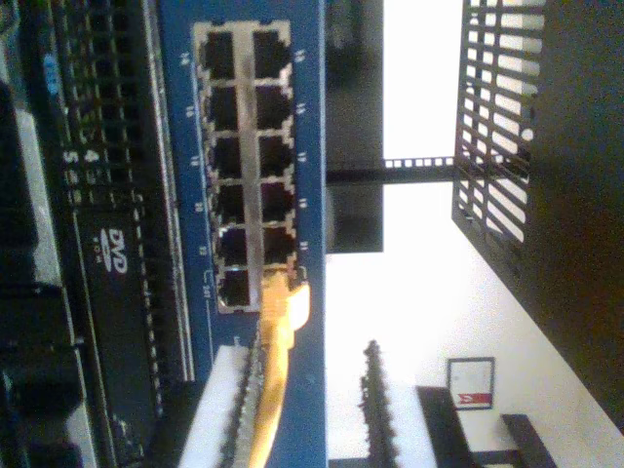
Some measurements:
Depth-wise, the spot at pixel (236, 257) exceeds the spot at pixel (10, 60) by 0.037 metres.
The estimated distance from the spot at pixel (10, 60) to the spot at pixel (84, 22) is 0.021 metres.
Looking through the camera, the spot at pixel (395, 276) is about 2.716 metres away.
From where the picture was taken, the spot at pixel (435, 368) is about 2.821 metres away.
Of the spot at pixel (18, 369) and the spot at pixel (84, 22), the shallower in depth is the spot at pixel (84, 22).
The distance from the spot at pixel (435, 368) to the spot at pixel (18, 369) is 2.781 metres.
The spot at pixel (273, 142) lies at roughly 0.175 metres from the camera.
distance from the spot at pixel (395, 276) to the spot at pixel (273, 142) is roughly 2.577 metres
